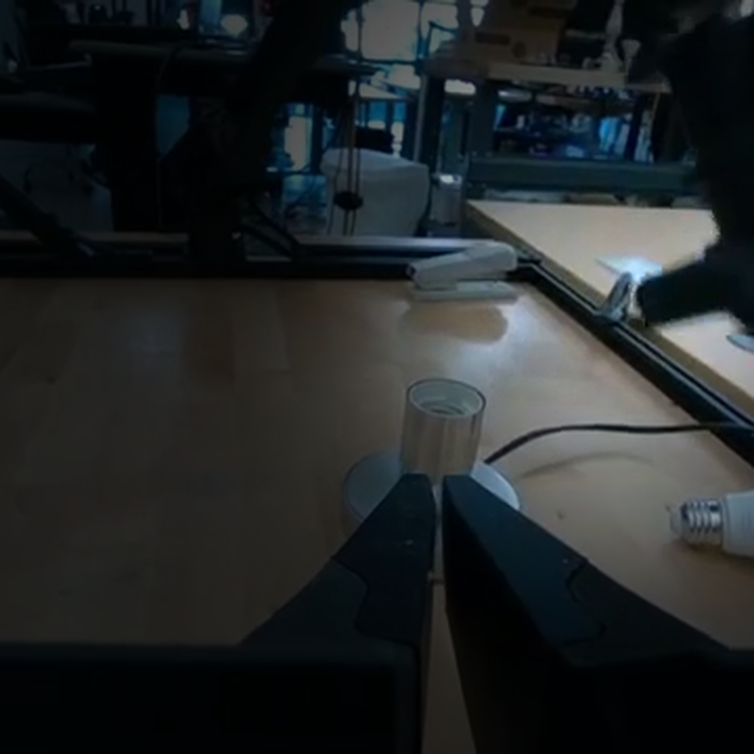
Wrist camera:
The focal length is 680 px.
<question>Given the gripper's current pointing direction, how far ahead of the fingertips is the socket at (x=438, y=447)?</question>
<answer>21.4 cm</answer>
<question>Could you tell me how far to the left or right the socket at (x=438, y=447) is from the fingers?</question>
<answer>right 2.5 cm</answer>
